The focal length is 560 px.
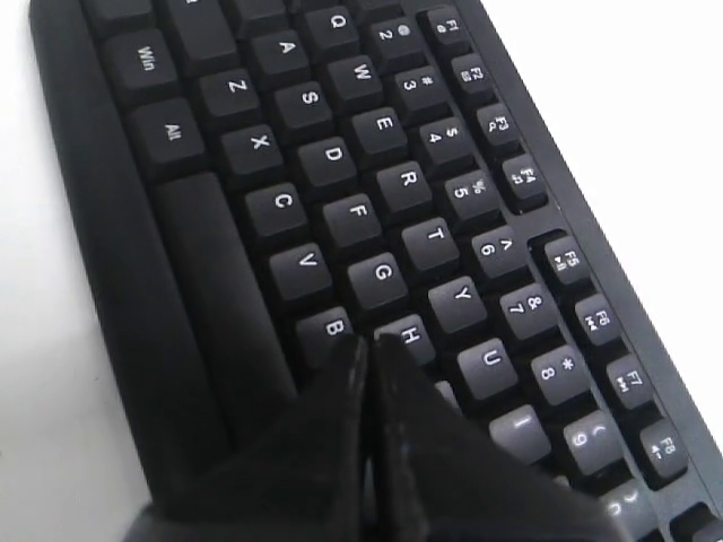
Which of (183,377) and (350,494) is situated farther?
(183,377)

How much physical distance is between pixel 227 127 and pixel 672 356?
0.548 feet

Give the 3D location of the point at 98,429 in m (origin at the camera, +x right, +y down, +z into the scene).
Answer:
(-0.068, 0.047, 0.145)

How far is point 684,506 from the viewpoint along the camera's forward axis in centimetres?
15.2

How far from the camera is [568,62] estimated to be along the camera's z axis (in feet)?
0.736

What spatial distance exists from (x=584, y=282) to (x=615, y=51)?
0.119 m

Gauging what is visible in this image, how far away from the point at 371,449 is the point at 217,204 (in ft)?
0.257

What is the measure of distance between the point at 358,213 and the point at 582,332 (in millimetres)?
72

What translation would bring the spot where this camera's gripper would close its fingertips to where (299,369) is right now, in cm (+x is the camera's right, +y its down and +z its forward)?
(-1.7, -0.2, 2.3)

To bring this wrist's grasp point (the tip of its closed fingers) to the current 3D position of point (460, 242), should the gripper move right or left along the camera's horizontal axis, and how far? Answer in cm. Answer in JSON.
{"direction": "right", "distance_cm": 2.8}

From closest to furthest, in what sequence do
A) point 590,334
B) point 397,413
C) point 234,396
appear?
point 397,413 < point 234,396 < point 590,334

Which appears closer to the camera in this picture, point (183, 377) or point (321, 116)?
point (183, 377)

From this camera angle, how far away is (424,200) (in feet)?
0.536

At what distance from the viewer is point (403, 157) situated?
169 millimetres

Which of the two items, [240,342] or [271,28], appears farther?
[271,28]

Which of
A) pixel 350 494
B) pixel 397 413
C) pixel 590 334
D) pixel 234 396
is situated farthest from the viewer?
pixel 590 334

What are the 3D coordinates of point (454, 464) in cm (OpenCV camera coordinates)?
(1.1, 2.6, 6.7)

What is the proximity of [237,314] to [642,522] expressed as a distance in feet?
0.388

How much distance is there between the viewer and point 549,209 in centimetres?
17.5

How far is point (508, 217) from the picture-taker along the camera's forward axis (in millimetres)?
171

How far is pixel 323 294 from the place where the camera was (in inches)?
5.89

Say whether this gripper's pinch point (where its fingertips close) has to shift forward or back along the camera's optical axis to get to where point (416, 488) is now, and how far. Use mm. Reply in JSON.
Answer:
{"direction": "back", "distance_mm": 60}

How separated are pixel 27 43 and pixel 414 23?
12.1 centimetres

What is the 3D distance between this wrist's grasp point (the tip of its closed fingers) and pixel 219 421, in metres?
0.041

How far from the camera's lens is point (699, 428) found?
0.160 m

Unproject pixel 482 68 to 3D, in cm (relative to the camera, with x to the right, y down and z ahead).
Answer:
(4.0, -5.9, 18.3)

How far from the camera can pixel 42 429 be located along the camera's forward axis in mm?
142
